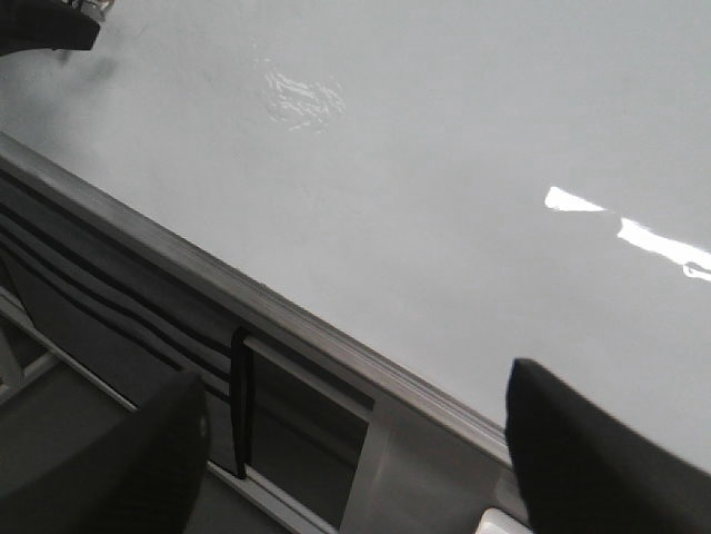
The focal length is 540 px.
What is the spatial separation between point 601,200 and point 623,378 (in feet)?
0.32

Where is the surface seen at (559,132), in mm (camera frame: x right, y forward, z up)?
(109, 301, 67)

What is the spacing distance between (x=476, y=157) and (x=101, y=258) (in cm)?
40.5

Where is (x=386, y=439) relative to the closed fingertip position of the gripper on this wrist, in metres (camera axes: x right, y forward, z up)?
(0.021, 0.332, -0.120)

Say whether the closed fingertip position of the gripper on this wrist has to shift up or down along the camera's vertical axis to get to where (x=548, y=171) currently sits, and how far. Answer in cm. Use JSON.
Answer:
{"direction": "up", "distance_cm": 7.8}

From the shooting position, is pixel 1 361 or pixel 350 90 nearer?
pixel 350 90

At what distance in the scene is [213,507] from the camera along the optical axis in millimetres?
1079

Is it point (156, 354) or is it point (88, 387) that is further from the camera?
point (88, 387)

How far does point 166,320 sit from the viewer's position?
0.54 meters

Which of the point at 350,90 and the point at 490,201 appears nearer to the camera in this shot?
the point at 490,201

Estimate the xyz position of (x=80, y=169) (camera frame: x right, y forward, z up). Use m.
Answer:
(-0.223, 0.438, 0.068)

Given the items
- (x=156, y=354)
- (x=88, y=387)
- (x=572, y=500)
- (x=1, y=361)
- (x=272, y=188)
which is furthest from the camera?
(x=88, y=387)

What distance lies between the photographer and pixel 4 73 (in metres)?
0.46

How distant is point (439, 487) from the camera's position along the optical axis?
1.495 ft

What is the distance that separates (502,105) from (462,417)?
0.19 m

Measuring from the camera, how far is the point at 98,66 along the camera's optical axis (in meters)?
0.42

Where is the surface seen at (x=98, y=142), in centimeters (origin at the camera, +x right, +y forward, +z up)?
(-20.4, 42.8, 8.8)

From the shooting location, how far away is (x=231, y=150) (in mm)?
383

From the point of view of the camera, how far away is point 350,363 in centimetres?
35.5

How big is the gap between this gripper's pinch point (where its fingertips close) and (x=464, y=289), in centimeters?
21.8

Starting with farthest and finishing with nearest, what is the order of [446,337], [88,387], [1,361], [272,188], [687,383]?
[88,387] > [1,361] > [272,188] > [446,337] > [687,383]

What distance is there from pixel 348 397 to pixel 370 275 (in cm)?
15.5

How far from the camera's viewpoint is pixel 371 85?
34.0 centimetres

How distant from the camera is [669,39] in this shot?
10.92 inches

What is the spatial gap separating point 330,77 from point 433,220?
115mm

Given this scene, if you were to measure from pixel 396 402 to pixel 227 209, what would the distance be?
0.18 metres

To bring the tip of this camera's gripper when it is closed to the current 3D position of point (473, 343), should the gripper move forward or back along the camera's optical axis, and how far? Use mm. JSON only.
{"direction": "forward", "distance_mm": 209}
